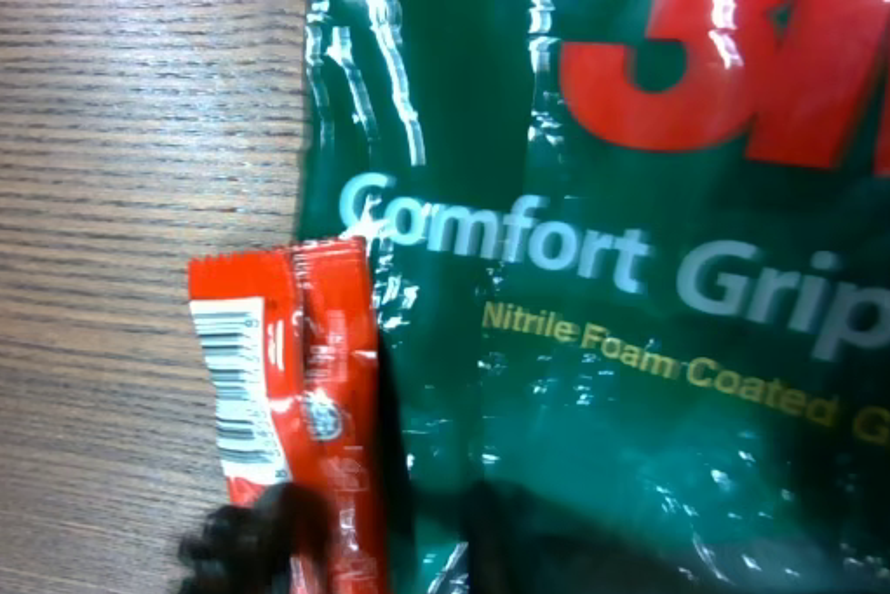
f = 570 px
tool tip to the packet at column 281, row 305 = 0.04 m
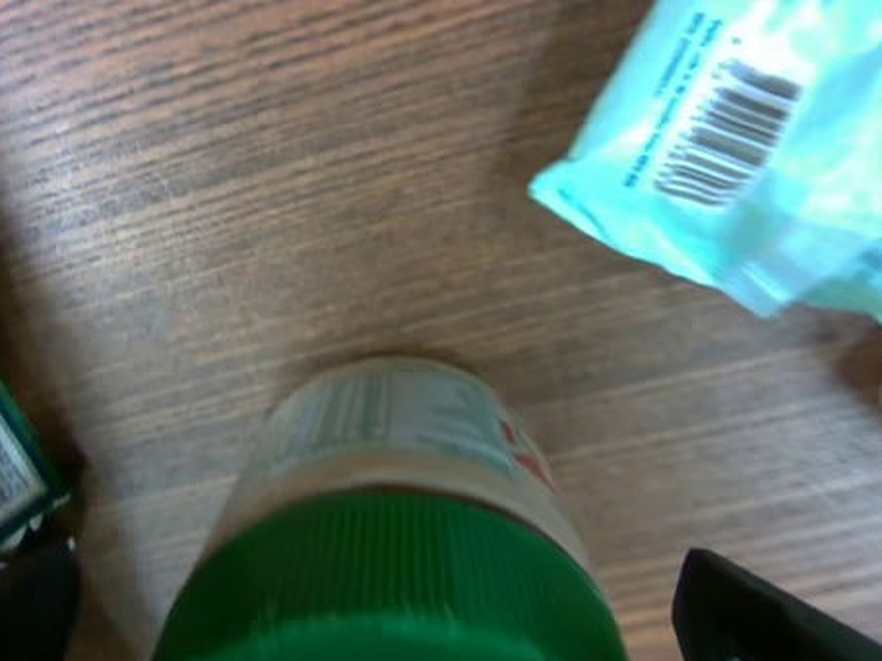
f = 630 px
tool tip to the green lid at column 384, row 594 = 0.03 m
